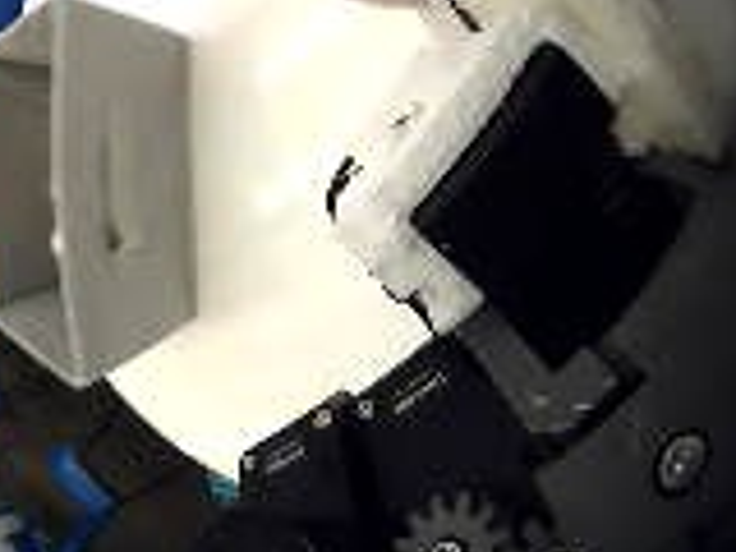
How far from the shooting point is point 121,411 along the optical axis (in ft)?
5.689

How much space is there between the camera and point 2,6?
13.72 inches

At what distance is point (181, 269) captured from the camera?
32.5 centimetres

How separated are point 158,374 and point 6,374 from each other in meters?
3.616

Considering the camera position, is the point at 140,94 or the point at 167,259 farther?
the point at 167,259

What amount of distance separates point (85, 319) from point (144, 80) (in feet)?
0.704

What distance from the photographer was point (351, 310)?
327 mm

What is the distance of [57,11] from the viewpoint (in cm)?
12.0

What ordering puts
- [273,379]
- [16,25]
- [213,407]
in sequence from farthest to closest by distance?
[213,407] → [273,379] → [16,25]

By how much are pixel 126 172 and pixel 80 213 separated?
5.6 centimetres

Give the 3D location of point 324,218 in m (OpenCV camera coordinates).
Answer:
(-0.036, -0.049, 0.302)

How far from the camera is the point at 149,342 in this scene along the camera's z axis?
29.7 cm

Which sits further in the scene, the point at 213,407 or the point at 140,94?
the point at 213,407

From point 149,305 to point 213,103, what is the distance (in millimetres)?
210

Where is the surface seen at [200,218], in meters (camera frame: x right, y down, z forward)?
(-0.171, -0.054, 0.329)

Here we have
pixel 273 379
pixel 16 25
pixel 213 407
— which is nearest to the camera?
pixel 16 25

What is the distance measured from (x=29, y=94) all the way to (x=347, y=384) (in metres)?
0.506

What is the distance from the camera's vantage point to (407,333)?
0.324 metres

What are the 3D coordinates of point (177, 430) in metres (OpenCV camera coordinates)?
(-0.246, 0.239, 0.449)

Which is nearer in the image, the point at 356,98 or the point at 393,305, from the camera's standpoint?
the point at 356,98

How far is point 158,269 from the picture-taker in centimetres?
29.1

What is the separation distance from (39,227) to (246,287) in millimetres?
297

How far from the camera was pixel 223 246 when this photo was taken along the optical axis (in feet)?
1.094
